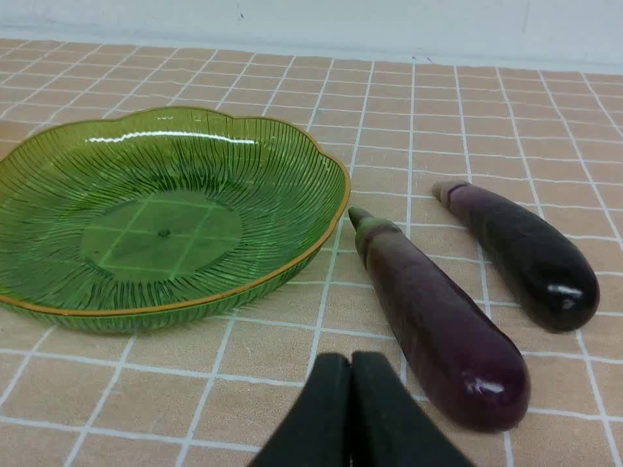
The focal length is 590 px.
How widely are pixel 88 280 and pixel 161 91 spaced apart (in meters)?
0.341

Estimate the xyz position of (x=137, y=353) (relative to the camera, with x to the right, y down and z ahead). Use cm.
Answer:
(-9.3, 6.5, 31.8)

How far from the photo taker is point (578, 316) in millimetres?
309

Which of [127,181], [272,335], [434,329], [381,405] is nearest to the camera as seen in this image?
[381,405]

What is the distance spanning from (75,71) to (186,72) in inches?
5.06

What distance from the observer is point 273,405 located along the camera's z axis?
0.948 feet

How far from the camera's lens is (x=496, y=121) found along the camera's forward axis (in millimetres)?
577

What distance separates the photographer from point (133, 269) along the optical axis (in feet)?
1.232

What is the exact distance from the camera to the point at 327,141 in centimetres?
53.7

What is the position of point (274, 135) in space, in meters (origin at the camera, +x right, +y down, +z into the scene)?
(-0.029, -0.076, 0.456)

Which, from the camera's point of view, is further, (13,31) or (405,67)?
(13,31)

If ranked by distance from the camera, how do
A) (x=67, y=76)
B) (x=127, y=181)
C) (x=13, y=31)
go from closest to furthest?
(x=127, y=181), (x=67, y=76), (x=13, y=31)

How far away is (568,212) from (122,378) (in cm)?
32.8

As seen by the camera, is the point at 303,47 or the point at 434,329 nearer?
the point at 434,329

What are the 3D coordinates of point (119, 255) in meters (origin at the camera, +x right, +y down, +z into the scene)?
(-0.125, 0.015, 0.387)

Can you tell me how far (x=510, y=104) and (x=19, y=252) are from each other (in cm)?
48.0

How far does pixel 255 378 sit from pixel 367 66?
0.505 meters

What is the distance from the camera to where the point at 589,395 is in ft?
0.951

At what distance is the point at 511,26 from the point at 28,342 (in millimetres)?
653

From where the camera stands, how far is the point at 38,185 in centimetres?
42.5

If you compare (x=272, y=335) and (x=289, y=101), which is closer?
(x=272, y=335)

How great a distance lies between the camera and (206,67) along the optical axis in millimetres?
712

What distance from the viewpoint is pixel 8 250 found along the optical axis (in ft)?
1.243
